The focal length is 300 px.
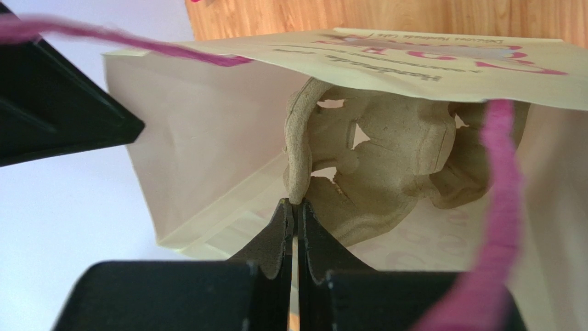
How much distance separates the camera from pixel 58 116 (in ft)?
0.38

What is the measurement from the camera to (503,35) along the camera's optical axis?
280 millimetres

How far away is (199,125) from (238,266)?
0.499 feet

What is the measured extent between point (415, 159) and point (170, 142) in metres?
0.13

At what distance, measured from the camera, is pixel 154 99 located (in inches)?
5.79

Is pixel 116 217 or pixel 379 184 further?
pixel 116 217

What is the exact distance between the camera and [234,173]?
0.21 m

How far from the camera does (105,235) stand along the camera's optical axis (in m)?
0.61

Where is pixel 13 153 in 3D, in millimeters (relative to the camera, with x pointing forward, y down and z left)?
(108, -5, 104)

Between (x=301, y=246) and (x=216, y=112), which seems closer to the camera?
(x=301, y=246)

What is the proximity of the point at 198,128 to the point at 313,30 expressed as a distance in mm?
339

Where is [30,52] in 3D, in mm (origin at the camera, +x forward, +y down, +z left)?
(104, -41, 95)

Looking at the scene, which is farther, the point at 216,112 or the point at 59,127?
the point at 216,112

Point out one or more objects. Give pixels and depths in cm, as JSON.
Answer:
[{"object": "bag", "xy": [206, 138], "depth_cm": 18.0}, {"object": "grey pulp cup carrier", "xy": [386, 165], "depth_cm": 15.3}]

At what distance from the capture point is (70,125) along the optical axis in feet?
0.39

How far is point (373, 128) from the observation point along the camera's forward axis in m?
0.15

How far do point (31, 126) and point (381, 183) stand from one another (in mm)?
153

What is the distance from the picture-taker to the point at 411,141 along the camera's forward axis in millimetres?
143
